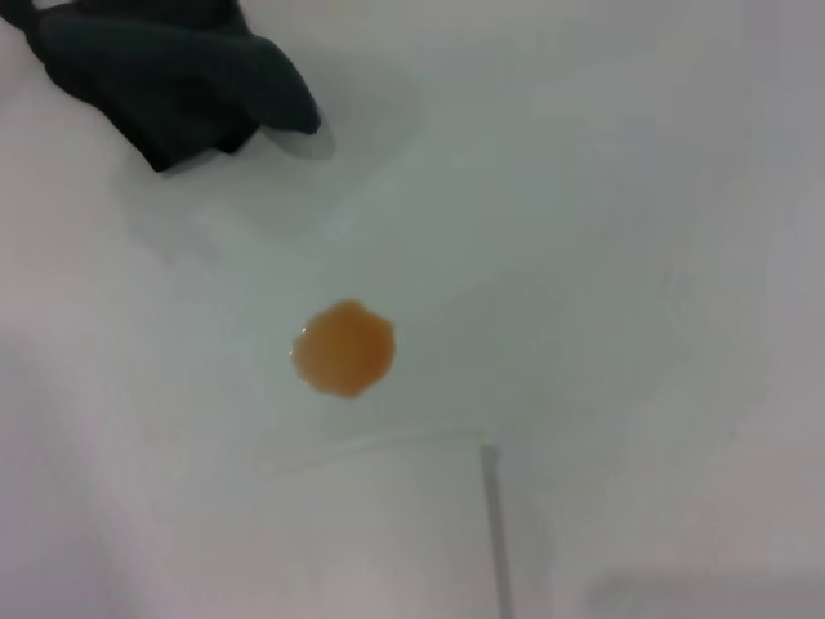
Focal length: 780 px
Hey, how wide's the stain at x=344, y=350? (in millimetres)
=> ~38 mm
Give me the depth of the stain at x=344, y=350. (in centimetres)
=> ~31.1 cm
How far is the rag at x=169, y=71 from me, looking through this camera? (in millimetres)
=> ~328 mm
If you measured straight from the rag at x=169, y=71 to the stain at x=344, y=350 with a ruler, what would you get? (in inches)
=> ~5.4 in
